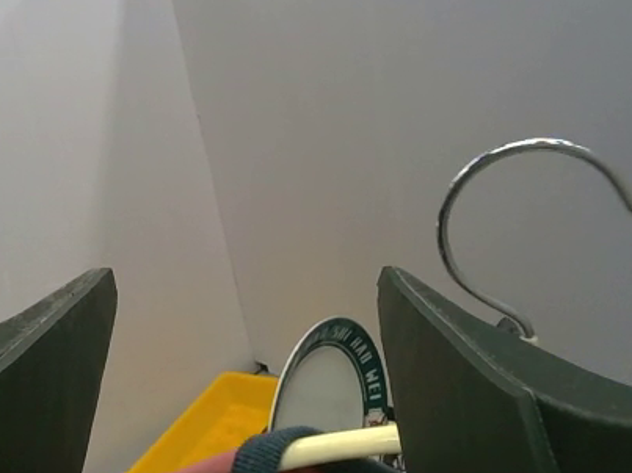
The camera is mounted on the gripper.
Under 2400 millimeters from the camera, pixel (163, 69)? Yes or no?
Yes.
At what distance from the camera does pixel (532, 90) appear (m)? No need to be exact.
Roughly 0.75 meters.
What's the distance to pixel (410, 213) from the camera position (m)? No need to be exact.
0.92 meters from the camera.
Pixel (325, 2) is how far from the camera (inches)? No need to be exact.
34 inches.
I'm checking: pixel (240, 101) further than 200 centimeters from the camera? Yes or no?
No.
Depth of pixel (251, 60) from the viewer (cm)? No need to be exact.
Pixel (251, 60) sits about 99 centimeters away.
